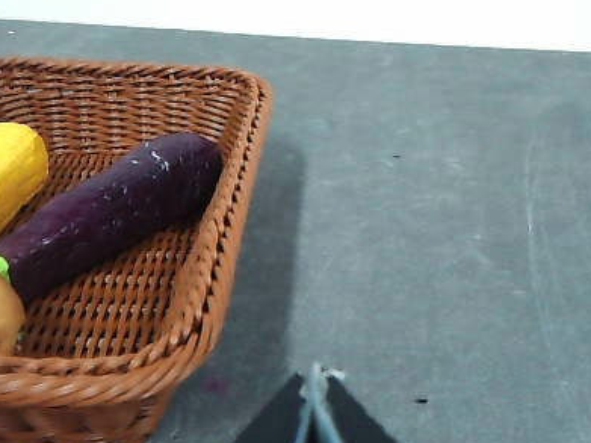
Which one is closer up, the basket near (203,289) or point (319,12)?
the basket near (203,289)
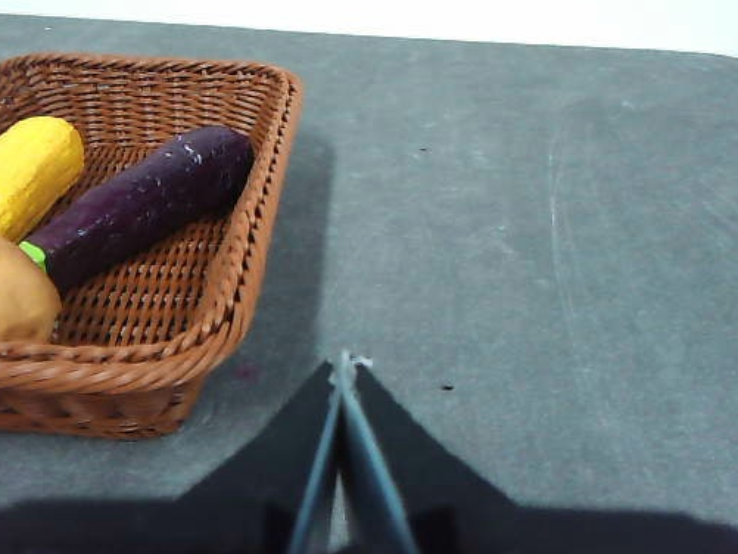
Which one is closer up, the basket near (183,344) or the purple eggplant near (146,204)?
the basket
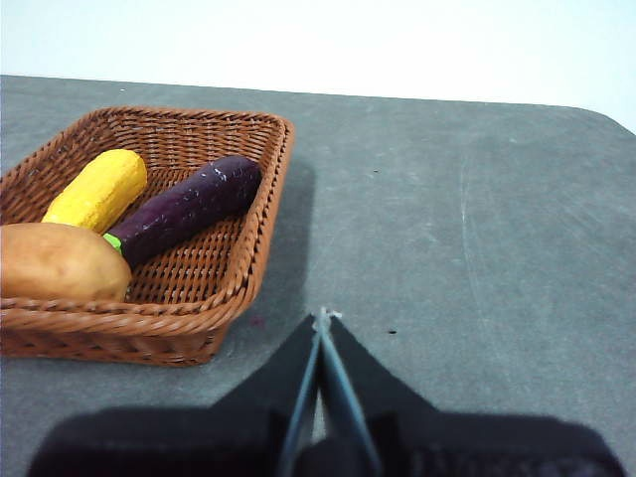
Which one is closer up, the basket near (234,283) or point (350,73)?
the basket near (234,283)
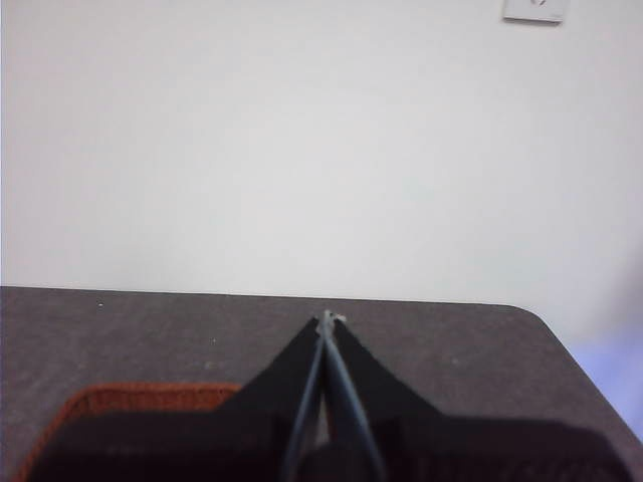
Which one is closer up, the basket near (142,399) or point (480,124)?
the basket near (142,399)
